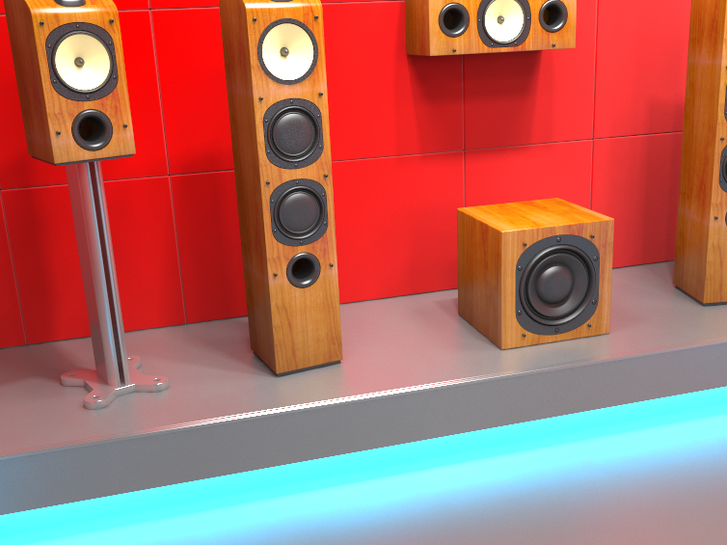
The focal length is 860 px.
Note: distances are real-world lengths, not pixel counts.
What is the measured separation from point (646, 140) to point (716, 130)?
53 cm

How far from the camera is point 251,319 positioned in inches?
99.5

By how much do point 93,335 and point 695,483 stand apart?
5.46 ft

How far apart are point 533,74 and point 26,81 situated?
166cm

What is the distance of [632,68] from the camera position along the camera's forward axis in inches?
120

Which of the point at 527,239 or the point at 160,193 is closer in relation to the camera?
the point at 527,239

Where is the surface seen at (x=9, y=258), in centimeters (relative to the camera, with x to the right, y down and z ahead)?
(-109, -4, 266)

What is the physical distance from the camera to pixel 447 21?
2.84 metres

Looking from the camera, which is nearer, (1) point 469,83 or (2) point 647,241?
(1) point 469,83

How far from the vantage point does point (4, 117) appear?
256 cm

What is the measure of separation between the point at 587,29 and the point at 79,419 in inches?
82.2

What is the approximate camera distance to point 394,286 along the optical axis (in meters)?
3.03

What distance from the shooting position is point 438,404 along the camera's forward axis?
7.52ft

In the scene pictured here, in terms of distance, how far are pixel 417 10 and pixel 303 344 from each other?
1.11 meters

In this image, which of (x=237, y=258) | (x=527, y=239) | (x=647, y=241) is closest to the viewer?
(x=527, y=239)

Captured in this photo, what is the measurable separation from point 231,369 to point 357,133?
2.99 feet

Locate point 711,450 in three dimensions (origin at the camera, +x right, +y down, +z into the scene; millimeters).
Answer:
(976, 501, 2371)

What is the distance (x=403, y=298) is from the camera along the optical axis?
302cm

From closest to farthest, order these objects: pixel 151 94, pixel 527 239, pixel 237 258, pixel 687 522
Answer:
1. pixel 687 522
2. pixel 527 239
3. pixel 151 94
4. pixel 237 258

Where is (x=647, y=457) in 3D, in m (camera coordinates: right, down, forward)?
(0.79, 0.52, 2.35)

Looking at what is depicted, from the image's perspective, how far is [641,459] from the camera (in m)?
2.35

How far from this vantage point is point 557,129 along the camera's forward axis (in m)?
3.04

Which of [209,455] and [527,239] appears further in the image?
[527,239]
